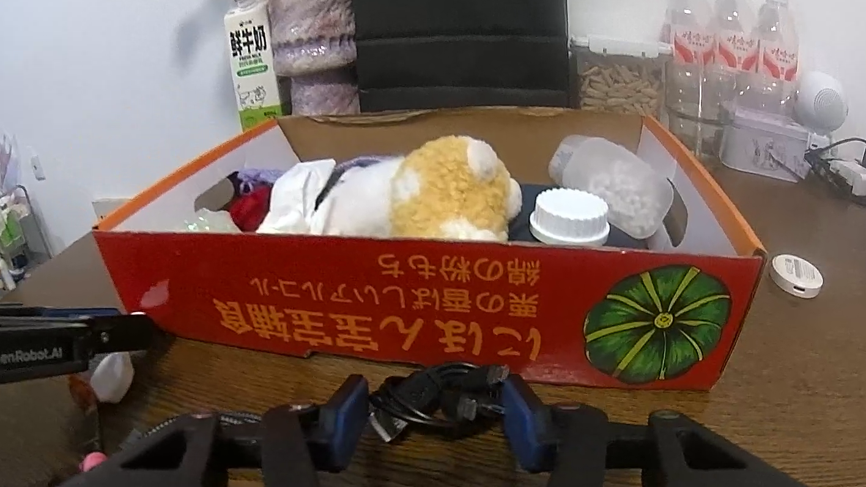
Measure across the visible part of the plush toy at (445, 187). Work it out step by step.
Real size ≈ 6.6 cm
Edges: (392, 185), (520, 190)
Size in pixels = √((520 − 392)² + (190 − 185)²) = 128 px
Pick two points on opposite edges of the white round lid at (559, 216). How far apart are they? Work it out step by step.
Real size ≈ 3.8 cm
Edges: (531, 215), (607, 218)
Size in pixels = √((607 − 531)² + (218 − 215)²) = 76 px
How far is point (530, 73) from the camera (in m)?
0.459
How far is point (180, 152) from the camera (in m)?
0.834
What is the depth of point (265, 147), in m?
0.363
